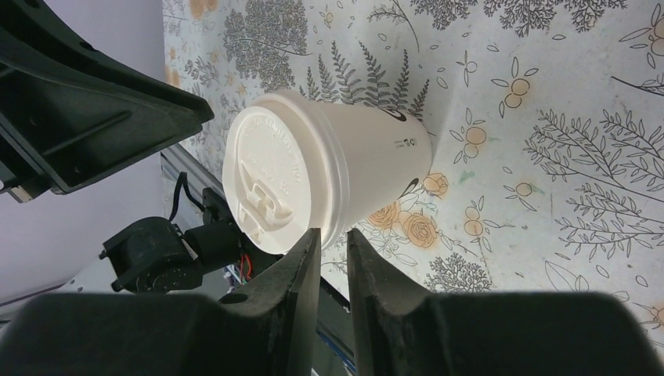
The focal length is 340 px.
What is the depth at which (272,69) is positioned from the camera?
348 mm

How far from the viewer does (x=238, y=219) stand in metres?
0.200

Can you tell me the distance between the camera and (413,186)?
9.59 inches

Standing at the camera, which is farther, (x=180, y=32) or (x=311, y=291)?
(x=180, y=32)

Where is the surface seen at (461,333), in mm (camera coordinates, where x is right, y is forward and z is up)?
(12, 31, -13)

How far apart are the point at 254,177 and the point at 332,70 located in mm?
144

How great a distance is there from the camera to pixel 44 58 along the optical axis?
6.46 inches

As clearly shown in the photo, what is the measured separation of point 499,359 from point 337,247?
1.005 ft

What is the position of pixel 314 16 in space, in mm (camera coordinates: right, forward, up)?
(-18, 290, 151)

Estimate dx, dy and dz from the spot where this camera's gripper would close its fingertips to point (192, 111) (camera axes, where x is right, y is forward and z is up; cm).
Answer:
(-7.6, 3.2, 6.1)

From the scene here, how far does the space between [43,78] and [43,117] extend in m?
0.026

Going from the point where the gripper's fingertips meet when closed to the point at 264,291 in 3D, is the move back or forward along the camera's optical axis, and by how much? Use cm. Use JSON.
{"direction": "back", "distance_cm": 6.8}

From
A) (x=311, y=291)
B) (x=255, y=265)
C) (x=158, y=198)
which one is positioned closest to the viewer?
(x=311, y=291)

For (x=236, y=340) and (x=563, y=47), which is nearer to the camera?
(x=236, y=340)

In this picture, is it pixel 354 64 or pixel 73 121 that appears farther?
pixel 354 64

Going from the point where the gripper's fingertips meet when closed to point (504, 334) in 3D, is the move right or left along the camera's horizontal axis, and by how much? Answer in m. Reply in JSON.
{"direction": "right", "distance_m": 0.016}

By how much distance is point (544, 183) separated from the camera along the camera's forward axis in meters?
0.190

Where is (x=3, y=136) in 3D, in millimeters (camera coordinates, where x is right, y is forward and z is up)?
(-164, 166, 27)

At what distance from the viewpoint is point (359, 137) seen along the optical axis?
0.180 metres

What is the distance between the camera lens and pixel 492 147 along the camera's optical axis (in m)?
0.207

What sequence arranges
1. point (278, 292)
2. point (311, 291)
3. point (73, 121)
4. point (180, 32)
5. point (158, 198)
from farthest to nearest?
point (158, 198)
point (180, 32)
point (73, 121)
point (311, 291)
point (278, 292)

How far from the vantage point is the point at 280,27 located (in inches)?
12.76

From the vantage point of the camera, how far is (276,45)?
1.100 ft

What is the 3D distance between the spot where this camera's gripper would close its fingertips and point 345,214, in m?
0.020

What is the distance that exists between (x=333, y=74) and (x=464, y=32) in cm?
11.7

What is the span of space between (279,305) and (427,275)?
0.705 ft

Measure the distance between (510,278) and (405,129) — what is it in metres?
0.117
